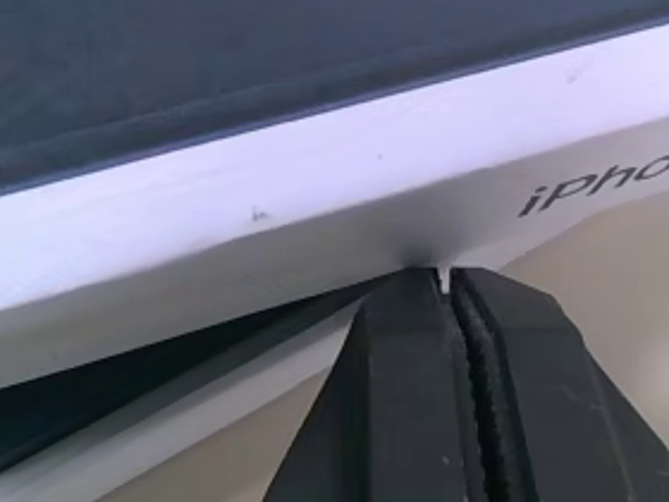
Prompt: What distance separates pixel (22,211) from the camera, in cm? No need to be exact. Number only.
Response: 8

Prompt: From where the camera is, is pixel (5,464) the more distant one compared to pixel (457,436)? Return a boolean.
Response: True

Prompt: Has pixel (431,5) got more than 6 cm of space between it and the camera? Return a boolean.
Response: True

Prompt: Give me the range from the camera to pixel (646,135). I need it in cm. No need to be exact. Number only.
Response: 9

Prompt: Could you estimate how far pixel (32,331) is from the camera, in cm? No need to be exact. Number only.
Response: 8

